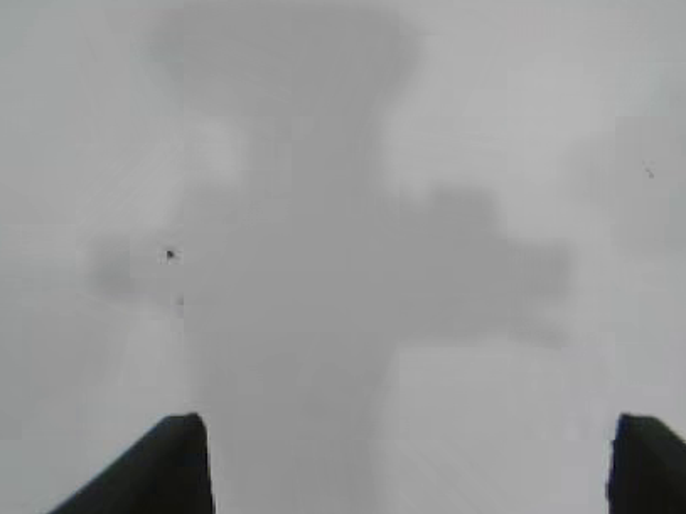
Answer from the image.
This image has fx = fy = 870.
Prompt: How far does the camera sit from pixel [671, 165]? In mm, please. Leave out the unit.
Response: 306

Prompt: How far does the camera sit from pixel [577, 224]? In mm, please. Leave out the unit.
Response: 314

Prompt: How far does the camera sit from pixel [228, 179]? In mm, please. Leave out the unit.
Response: 328

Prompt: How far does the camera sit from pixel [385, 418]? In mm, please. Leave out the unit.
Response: 334

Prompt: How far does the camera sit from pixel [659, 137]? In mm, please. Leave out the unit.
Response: 306

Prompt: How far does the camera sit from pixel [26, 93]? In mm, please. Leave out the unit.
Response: 332

